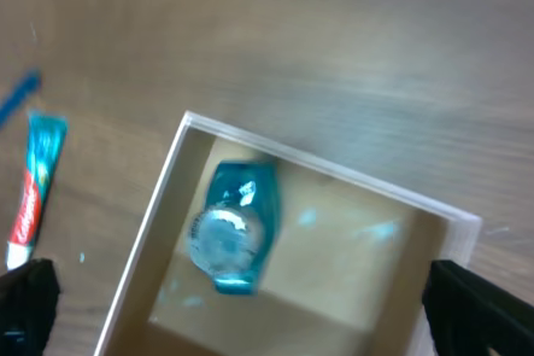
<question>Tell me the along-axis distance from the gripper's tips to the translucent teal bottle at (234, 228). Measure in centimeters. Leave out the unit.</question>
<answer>7.0</answer>
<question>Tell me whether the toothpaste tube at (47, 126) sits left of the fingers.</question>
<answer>Yes.</answer>
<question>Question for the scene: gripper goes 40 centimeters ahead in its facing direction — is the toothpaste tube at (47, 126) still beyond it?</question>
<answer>No.</answer>
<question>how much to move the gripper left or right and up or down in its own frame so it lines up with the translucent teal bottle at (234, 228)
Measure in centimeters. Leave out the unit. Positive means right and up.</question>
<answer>[-0.1, -3.8]</answer>
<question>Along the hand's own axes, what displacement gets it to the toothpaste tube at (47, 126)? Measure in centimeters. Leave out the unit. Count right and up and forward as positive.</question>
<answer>[-18.1, -7.3, 27.0]</answer>
